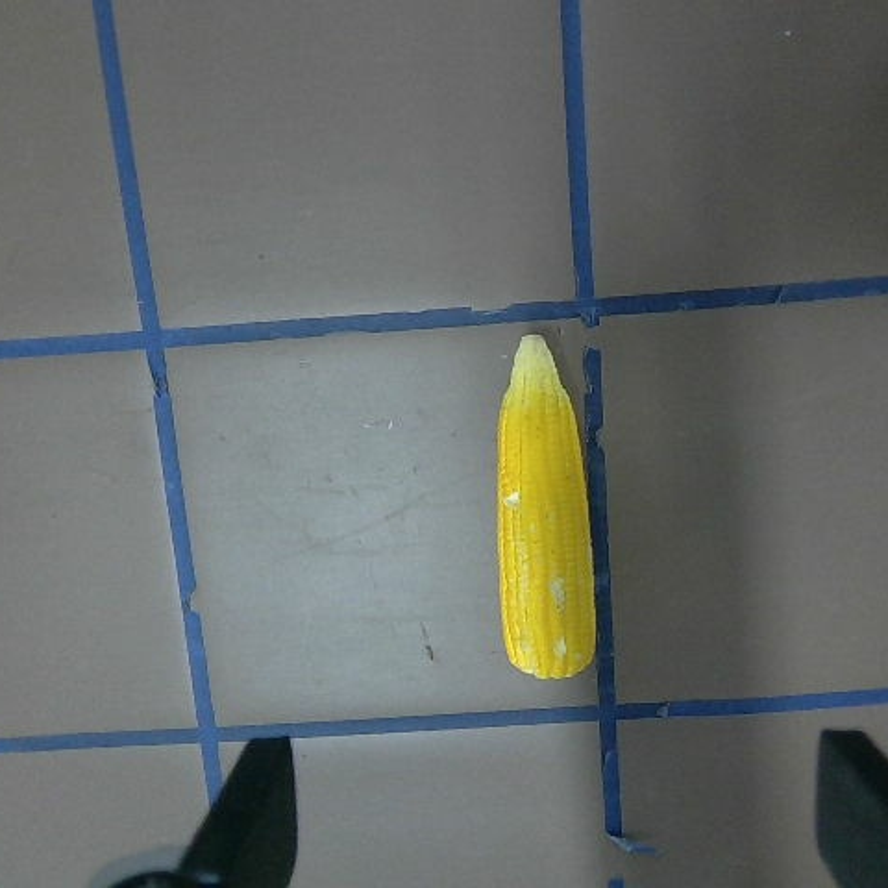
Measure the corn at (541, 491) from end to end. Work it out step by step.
Physical size ≈ 18.1 cm
Edges: (535, 335), (550, 677)
Apparent size = √((550 − 535)² + (677 − 335)²) = 342 px
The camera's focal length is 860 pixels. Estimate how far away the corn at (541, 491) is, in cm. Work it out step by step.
Depth = focal length × physical size ÷ apparent size = 860 × 18.1 ÷ 342 = 45.5 cm
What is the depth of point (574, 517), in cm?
44.3
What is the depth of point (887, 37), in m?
0.434
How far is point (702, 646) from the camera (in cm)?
50.0
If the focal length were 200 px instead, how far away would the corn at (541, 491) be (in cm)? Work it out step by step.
Depth = focal length × physical size ÷ apparent size = 200 × 18.1 ÷ 342 = 10.6 cm
